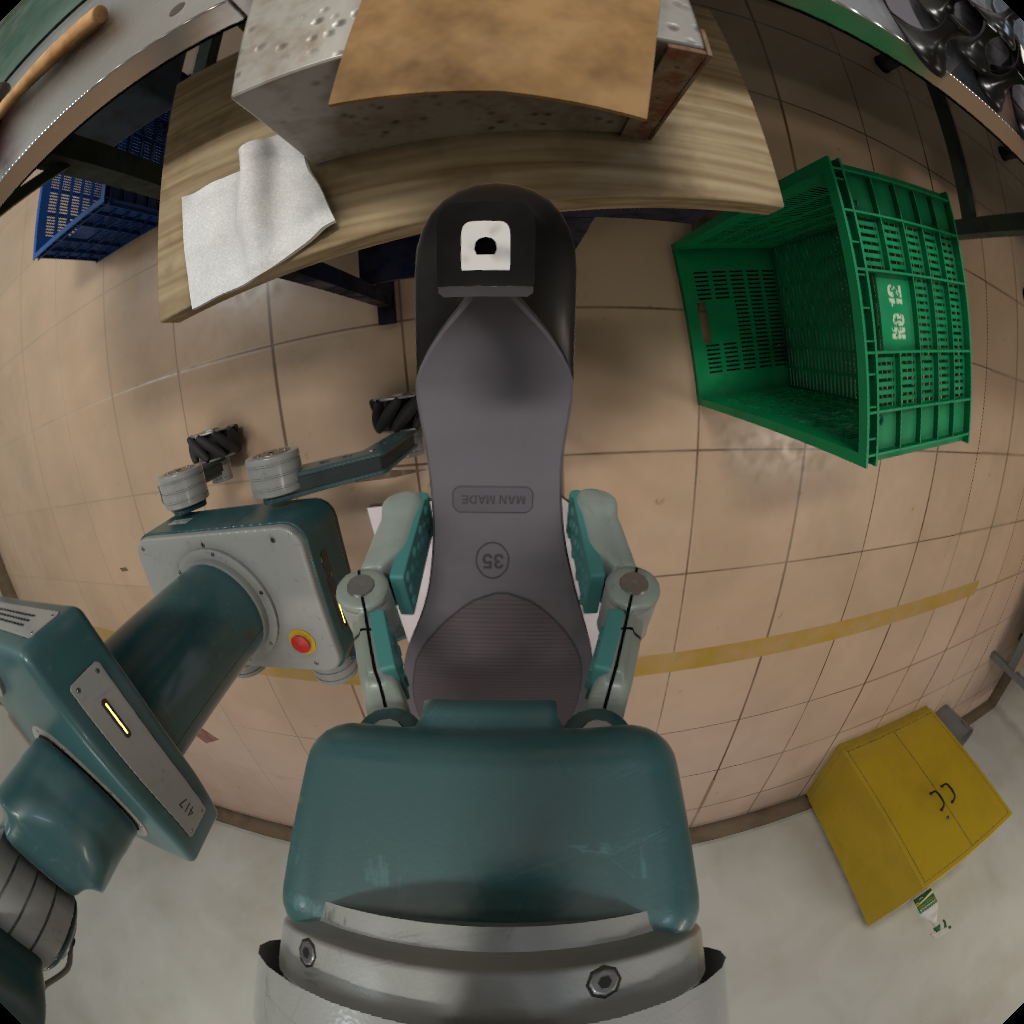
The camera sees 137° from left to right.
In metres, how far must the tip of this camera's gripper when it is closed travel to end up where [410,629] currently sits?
0.472

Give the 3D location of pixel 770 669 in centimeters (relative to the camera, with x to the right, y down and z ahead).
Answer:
(87.7, 53.4, 120.0)

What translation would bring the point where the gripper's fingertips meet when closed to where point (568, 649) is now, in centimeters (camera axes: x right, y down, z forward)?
(2.0, 3.6, 0.2)

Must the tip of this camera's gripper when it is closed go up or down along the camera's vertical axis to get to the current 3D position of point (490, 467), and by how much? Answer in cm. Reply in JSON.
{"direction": "up", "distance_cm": 1.8}

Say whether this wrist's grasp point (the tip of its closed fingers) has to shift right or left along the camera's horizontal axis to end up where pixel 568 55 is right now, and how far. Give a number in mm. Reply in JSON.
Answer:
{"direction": "right", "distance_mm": 30}

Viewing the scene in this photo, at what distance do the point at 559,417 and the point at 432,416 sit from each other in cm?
3.6

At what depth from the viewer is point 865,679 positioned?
1.261 m

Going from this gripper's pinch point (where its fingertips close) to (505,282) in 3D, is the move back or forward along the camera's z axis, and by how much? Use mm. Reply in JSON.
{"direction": "back", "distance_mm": 54}

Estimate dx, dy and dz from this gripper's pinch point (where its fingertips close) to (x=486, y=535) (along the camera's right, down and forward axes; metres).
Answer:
(-0.004, 0.001, 0.000)

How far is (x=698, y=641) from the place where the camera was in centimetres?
114.4

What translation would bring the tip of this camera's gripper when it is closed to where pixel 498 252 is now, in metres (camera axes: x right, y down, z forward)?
(0.001, -0.049, -0.057)

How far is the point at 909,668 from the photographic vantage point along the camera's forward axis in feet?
4.159

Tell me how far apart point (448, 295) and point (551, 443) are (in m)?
0.059

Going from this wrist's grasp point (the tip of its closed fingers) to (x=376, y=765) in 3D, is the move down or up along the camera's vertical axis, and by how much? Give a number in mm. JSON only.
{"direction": "down", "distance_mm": 30}

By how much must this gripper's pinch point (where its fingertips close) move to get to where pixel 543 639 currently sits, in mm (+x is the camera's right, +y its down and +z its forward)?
(13, 32, 1)

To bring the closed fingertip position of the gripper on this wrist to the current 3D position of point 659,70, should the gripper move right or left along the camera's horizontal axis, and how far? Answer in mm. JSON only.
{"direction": "right", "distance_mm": 84}

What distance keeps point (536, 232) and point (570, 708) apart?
14.2 cm

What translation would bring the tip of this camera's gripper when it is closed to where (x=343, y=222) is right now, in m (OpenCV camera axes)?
(-0.119, -0.217, 0.126)

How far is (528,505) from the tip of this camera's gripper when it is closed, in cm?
1.1

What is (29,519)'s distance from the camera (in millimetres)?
1022
